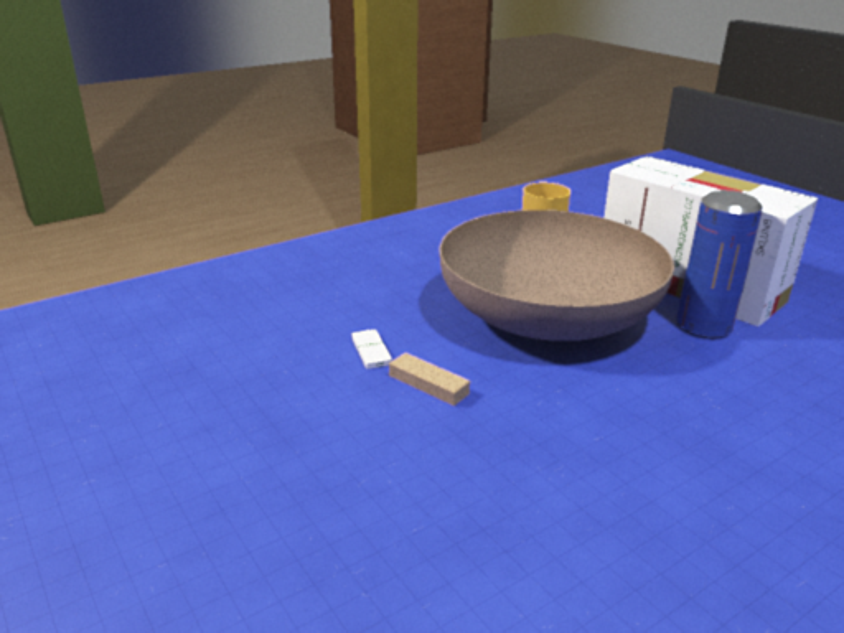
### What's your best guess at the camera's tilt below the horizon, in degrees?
29 deg

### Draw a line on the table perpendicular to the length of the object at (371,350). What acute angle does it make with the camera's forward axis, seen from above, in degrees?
72 deg

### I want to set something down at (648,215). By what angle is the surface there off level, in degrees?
90 deg

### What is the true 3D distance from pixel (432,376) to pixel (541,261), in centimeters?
25.2cm

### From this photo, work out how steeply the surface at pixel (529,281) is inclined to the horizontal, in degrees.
26 deg

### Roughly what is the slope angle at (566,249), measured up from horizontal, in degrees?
47 deg

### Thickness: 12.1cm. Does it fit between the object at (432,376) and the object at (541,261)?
No

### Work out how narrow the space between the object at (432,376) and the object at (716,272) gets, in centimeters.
24.0cm

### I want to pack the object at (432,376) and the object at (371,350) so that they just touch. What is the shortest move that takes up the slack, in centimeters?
1.0cm

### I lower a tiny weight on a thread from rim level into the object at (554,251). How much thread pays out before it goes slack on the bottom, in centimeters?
6.8cm

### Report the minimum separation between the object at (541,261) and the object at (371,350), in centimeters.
8.0cm

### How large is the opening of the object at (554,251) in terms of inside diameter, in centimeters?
22.0cm

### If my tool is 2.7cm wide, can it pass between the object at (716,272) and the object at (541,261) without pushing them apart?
No

